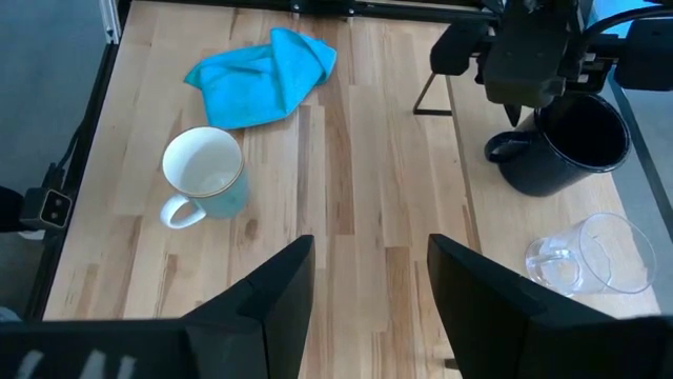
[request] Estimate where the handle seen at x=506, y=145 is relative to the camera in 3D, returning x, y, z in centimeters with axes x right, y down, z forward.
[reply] (17.5, -4.7, 36.3)
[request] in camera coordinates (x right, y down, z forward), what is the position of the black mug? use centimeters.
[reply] (26.3, -5.3, 39.3)
